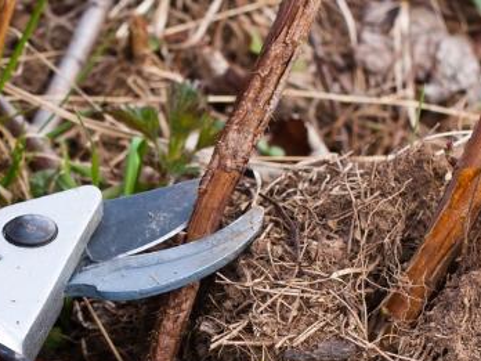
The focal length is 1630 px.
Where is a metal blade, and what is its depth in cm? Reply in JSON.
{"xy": [166, 264], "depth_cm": 48.0}
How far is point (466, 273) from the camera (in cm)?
48.6
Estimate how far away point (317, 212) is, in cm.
51.2
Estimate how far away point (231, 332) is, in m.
0.487
